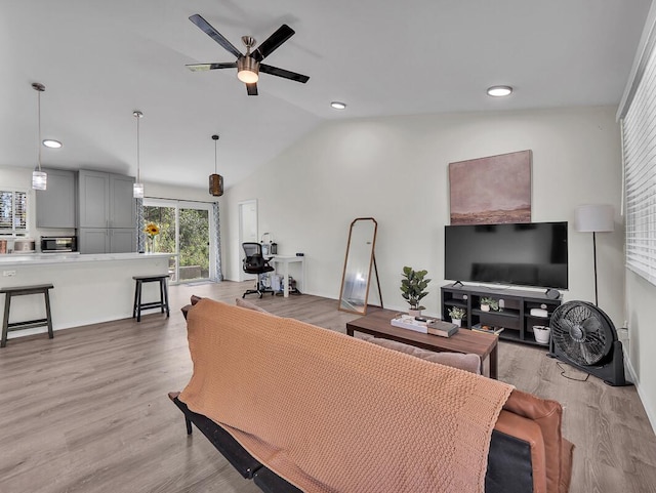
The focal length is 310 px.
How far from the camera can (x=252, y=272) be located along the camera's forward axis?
18.9ft

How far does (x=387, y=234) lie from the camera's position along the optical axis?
4809 millimetres

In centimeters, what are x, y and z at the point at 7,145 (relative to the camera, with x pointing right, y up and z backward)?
(-477, 151, -465)

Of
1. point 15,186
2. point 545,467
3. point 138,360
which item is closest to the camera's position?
point 545,467

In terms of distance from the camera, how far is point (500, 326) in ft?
11.5

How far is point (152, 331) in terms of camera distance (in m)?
3.84

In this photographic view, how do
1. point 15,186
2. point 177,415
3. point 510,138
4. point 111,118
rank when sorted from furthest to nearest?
point 15,186 → point 111,118 → point 510,138 → point 177,415

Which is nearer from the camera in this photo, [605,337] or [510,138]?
[605,337]

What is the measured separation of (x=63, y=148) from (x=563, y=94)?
6652 millimetres

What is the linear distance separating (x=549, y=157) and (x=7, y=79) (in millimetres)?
6084

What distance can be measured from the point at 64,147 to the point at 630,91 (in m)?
6.88

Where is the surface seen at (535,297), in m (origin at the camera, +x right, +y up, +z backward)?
(2.16, -0.53, -3.25)

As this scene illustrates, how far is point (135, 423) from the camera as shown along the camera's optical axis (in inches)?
79.0

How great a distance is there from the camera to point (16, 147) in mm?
4723

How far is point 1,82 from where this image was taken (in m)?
3.51

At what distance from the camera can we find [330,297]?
5707 mm

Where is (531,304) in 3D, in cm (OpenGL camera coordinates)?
(218, -63, -335)

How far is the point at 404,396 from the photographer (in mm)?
834

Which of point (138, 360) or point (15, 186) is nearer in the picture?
point (138, 360)

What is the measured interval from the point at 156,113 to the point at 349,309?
3.98 metres

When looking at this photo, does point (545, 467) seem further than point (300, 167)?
No

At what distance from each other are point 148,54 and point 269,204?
3683mm

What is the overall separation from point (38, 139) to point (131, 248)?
89.1 inches
